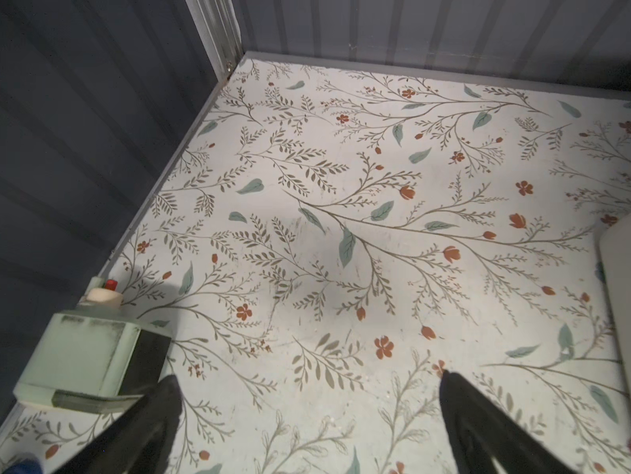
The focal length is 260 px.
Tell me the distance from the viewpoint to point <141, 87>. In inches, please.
12.7 inches.
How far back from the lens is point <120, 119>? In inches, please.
12.1 inches.
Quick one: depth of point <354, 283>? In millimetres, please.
248 millimetres.
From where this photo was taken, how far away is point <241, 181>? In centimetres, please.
31.1 centimetres.
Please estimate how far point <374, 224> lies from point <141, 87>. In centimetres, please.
32.1 centimetres.
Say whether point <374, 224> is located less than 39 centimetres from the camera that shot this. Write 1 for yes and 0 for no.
1
